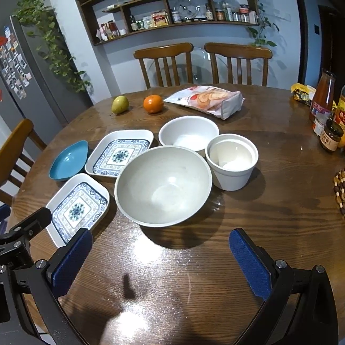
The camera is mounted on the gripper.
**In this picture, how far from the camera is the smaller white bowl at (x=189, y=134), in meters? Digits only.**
0.359

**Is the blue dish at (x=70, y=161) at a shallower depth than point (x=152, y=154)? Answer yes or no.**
no

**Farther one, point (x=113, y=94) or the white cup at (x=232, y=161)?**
point (x=113, y=94)

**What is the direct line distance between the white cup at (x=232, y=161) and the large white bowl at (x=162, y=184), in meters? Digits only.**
0.130

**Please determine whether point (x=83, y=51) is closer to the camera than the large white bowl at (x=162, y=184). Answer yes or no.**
no

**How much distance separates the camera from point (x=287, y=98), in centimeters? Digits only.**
46.6

